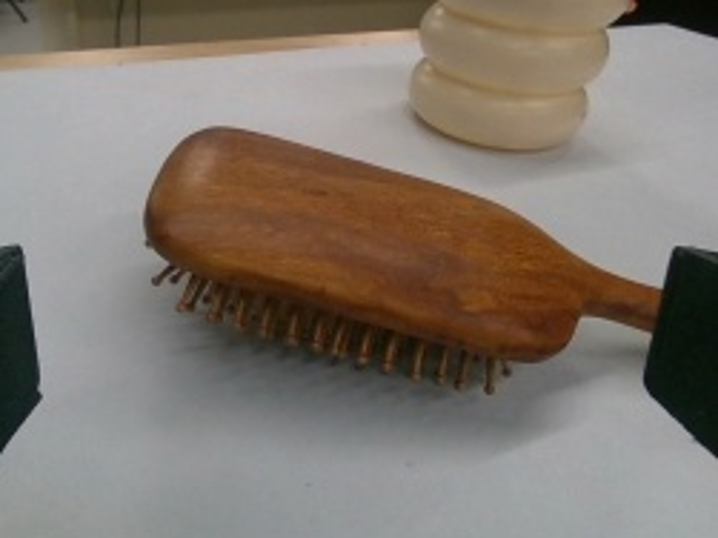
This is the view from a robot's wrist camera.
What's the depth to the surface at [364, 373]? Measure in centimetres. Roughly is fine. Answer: roughly 20 cm
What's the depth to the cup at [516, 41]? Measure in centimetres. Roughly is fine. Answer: roughly 33 cm
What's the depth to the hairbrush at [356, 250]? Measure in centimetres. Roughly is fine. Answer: roughly 17 cm
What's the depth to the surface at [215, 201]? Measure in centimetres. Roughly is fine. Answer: roughly 17 cm
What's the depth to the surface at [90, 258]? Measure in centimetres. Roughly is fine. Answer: roughly 23 cm
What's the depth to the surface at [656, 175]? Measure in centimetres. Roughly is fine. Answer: roughly 37 cm
